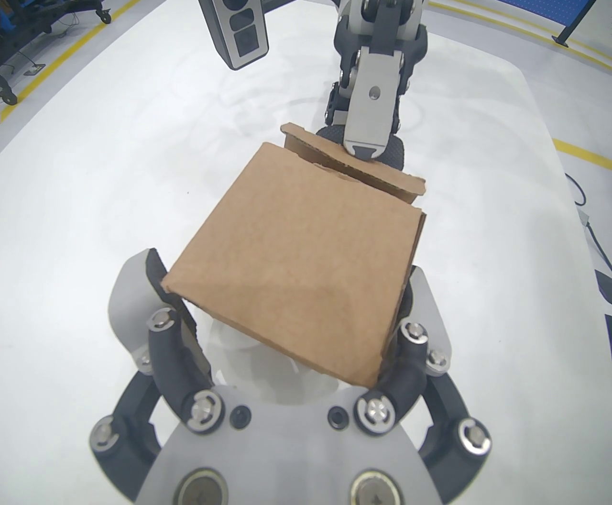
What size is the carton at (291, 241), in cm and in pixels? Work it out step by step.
Real span ≈ 8.5 cm
Opposite edges: (214, 208), (403, 289)
Span in the image = sqrt((403 - 214)^2 + (289 - 208)^2) = 206 px
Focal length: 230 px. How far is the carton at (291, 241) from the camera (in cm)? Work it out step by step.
Depth = focal length * real span / span in the image = 230 * 8.5 / 206 = 9.5 cm
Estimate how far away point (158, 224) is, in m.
0.178
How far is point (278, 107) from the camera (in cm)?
24.0
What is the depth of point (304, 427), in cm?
5.4
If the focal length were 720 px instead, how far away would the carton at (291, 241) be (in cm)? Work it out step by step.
Depth = focal length * real span / span in the image = 720 * 8.5 / 206 = 29.7 cm
